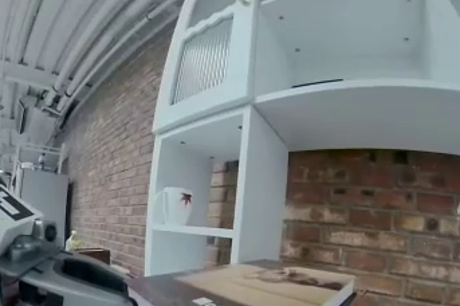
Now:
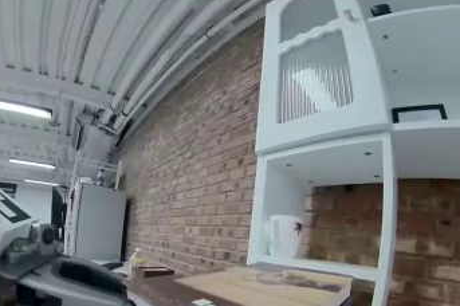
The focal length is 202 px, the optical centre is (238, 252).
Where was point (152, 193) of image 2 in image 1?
[91, 176]
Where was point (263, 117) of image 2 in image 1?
[161, 98]
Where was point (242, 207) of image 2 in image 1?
hidden
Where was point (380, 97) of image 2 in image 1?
[246, 73]
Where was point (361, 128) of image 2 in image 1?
[228, 103]
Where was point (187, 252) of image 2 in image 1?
[121, 233]
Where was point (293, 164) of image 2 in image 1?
[185, 141]
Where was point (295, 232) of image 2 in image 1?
[183, 202]
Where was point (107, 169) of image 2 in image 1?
[51, 153]
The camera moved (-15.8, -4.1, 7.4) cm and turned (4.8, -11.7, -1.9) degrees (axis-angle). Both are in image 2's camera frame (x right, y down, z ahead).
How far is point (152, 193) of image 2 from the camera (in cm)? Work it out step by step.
Same point in image 1: (91, 176)
Lens distortion: too large to triangulate
Estimated depth: about 167.8 cm
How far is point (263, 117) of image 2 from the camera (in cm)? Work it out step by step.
Same point in image 1: (161, 98)
Lens distortion: too large to triangulate
Estimated depth: about 44.8 cm
